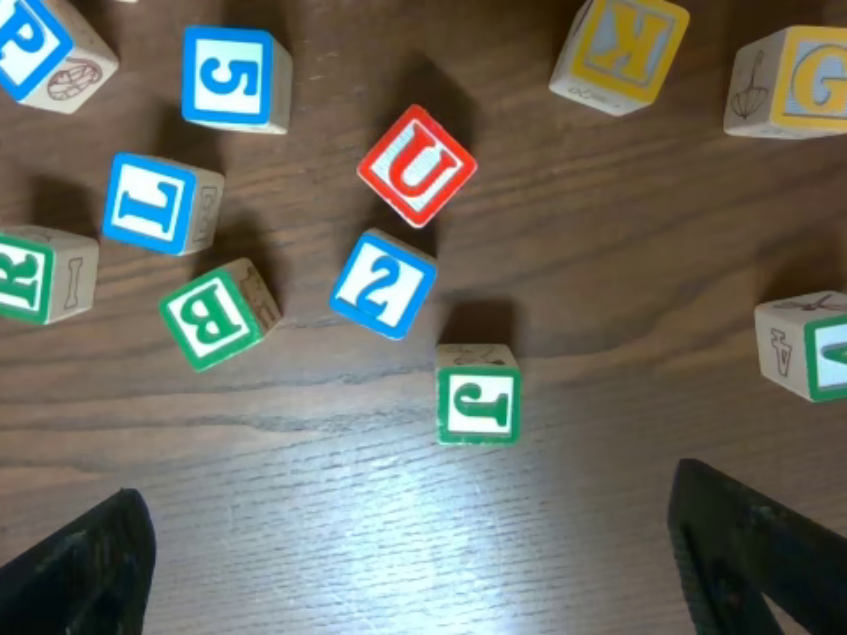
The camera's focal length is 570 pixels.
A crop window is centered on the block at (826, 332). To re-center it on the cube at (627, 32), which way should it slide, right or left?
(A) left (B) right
A
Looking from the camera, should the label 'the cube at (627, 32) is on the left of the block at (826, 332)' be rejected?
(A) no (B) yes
A
